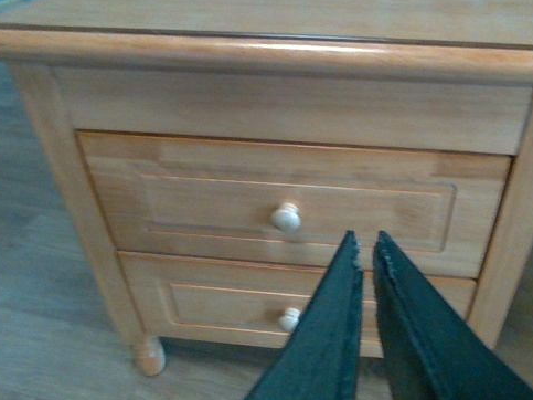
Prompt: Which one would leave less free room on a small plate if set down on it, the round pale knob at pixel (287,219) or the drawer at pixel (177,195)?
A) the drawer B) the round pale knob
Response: A

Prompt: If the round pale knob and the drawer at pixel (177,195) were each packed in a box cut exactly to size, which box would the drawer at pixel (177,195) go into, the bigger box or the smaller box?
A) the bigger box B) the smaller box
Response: A

